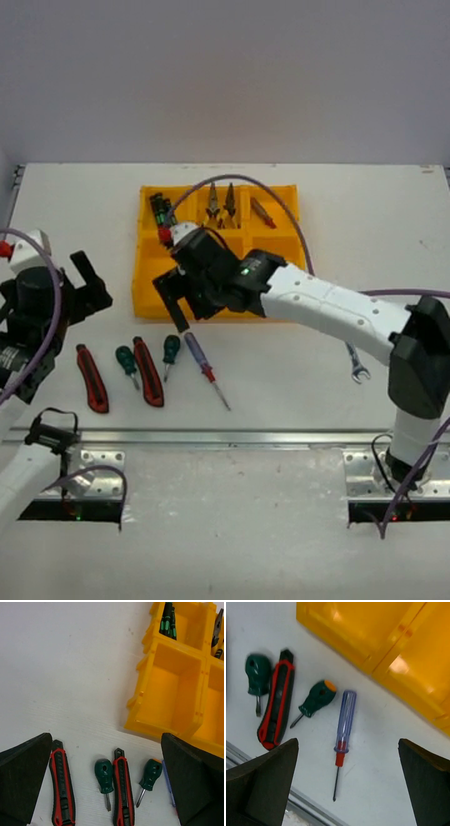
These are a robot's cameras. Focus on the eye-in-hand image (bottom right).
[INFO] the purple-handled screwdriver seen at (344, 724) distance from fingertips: 12.6cm
